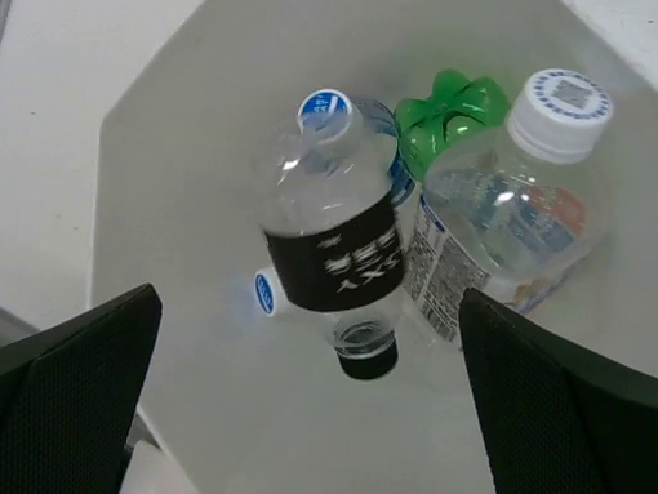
Operator: Is the spot at pixel column 208, row 461 less than 6 inches from the camera? (Y/N)
Robot: N.
Operator: Tell me the distance between the spot at pixel column 149, row 52 and the spot at pixel column 208, row 461. Tell me briefly.
Robot: Close to 17.3 inches.
Operator: Depth-wise, the spot at pixel column 523, row 434 or the spot at pixel column 632, row 262: which comes first? Tell me briefly.
Robot: Closer: the spot at pixel column 523, row 434
